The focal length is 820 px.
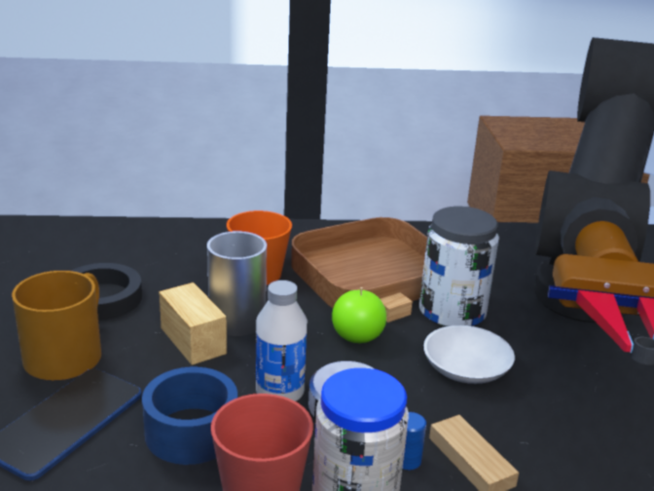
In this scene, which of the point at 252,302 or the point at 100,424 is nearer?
the point at 100,424

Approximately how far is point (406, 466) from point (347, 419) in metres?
0.191

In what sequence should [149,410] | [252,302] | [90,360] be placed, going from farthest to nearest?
[252,302]
[90,360]
[149,410]

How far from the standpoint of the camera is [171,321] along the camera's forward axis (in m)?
0.975

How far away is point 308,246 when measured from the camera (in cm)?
119.7

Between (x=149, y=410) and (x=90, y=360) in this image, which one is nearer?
(x=149, y=410)

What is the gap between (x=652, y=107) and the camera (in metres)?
0.926

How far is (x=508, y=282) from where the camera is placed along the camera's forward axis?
3.793ft

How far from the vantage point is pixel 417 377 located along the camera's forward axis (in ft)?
3.114

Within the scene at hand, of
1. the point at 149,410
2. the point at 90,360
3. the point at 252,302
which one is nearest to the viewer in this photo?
the point at 149,410

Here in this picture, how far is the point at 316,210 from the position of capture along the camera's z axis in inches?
106.96

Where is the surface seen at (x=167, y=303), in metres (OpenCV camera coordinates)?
(-0.189, 0.069, 0.972)

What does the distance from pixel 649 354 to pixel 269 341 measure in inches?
15.01

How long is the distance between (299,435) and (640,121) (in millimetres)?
519

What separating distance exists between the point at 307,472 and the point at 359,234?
49.9 cm

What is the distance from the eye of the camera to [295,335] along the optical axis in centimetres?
85.7

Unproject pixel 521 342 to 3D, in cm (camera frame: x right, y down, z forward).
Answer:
(24.2, 12.1, 102.3)

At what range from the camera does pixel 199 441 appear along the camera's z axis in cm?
79.5

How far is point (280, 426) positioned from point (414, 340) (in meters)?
0.306

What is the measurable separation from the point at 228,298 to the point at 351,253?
27.4cm

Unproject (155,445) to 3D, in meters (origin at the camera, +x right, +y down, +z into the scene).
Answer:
(-0.170, 0.198, 0.808)

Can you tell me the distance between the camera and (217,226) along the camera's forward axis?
1266 millimetres
